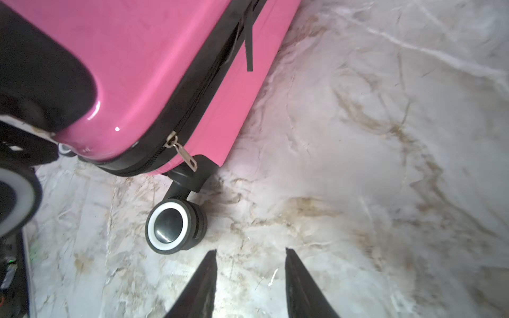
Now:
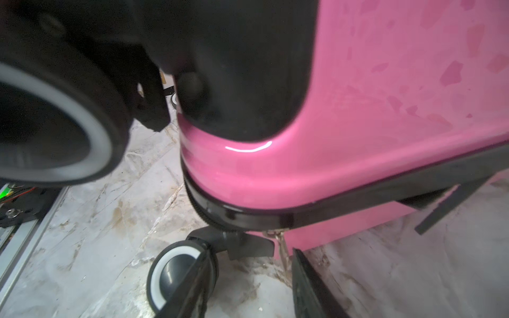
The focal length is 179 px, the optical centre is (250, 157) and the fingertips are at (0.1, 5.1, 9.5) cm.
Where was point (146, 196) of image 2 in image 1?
[91, 235]
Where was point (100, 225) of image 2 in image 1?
[71, 280]
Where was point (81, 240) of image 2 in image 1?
[65, 299]
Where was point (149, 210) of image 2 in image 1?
[98, 242]
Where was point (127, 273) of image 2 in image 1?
[106, 290]
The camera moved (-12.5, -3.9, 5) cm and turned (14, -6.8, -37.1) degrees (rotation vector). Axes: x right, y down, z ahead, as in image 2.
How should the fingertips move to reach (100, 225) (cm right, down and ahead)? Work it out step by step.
In image 1: (71, 280)
Lens distortion: small, but non-square pixels can throw off triangulation
Estimated depth ≈ 24.8 cm
Right of the camera ≈ -21.0 cm
Down from the camera ≈ 8.8 cm
Offset = (right, down, depth) - fingertips = (-21.0, 8.8, 24.8) - (0.1, 5.1, 9.5) = (-21.1, 3.7, 15.3) cm
Would closing now pinch that exact spot? no
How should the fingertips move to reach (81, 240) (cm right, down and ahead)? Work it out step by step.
In image 1: (65, 299)
Lens distortion: small, but non-square pixels can throw off triangulation
Estimated depth ≈ 23.4 cm
Right of the camera ≈ -22.3 cm
Down from the camera ≈ 10.2 cm
Offset = (right, down, depth) - fingertips = (-22.3, 10.2, 23.4) - (0.1, 5.1, 9.5) = (-22.4, 5.1, 13.9) cm
Would closing now pinch that exact spot? no
